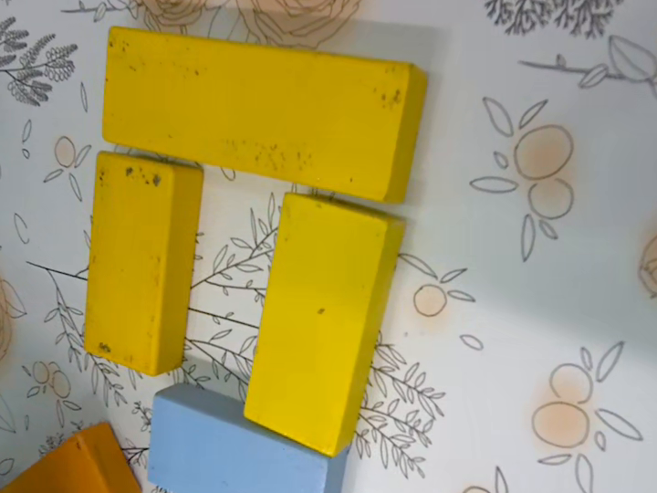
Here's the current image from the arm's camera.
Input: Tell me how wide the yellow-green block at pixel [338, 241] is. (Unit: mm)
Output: Around 31 mm.
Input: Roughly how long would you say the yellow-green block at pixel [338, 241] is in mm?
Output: Around 60 mm.
